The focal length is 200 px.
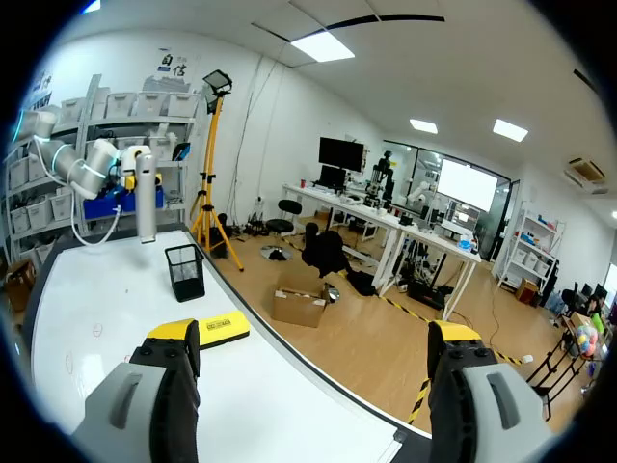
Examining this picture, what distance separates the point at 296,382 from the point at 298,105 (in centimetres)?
351.3

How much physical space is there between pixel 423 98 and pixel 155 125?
147.36 inches

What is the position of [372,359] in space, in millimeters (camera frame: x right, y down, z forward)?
(399, 834, 1154)

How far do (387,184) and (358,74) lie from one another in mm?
2252

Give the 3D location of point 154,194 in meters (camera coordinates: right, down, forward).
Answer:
(-0.337, -0.088, 0.328)

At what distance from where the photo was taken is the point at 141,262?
422mm

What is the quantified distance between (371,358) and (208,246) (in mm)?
1794

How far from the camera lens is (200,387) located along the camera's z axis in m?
0.203

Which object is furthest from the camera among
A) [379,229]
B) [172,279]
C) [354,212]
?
[379,229]

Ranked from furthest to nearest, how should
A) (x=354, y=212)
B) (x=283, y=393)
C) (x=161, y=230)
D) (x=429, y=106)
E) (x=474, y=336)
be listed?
(x=429, y=106), (x=354, y=212), (x=161, y=230), (x=283, y=393), (x=474, y=336)

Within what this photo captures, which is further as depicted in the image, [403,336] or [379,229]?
[379,229]

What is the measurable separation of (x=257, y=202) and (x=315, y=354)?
7.851 feet

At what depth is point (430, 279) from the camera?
7.513 ft

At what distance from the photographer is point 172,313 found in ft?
1.039

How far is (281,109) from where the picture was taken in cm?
264.3

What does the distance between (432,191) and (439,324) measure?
114.78 inches

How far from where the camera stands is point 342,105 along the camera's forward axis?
3580 mm

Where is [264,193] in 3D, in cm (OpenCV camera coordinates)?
(-75.5, -65.6, 302.6)

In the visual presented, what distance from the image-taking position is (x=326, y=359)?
112.0 centimetres

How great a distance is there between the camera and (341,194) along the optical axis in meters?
2.337

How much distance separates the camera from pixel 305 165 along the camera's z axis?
11.273 ft

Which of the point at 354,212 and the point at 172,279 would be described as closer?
the point at 172,279
